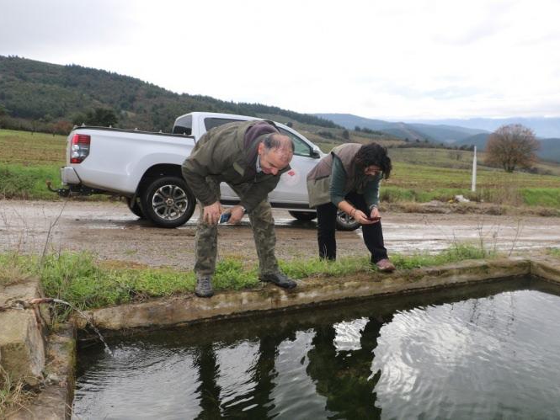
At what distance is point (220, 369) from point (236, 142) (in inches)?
65.1

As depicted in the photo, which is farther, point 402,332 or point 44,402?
point 402,332

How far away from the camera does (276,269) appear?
13.7ft

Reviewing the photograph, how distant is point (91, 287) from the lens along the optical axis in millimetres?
3668

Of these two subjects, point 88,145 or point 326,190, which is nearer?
point 326,190

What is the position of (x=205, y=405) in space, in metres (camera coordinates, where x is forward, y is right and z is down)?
(2.81, -0.46, 1.21)

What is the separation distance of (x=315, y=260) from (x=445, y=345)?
1.63 m

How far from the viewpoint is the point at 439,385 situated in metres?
3.12

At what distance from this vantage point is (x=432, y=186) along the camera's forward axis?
72.1 feet

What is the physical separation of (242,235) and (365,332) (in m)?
3.87

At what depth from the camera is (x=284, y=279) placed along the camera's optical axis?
4.15 metres

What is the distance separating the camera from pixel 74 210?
9321 millimetres

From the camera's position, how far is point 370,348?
3696 mm

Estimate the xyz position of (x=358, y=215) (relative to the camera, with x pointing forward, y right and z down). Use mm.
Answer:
(4225, 736, 47)

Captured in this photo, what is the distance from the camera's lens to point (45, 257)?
4.00 m

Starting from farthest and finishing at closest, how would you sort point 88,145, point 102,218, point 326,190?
point 102,218, point 88,145, point 326,190

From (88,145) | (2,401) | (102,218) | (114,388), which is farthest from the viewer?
(102,218)

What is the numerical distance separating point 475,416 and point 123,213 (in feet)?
26.1

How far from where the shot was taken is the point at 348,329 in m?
4.00

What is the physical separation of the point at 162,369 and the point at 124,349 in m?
0.40

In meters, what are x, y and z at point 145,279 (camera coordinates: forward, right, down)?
(3.97, -1.17, 0.60)

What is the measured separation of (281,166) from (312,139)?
72.4 meters

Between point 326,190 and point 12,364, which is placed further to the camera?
point 326,190
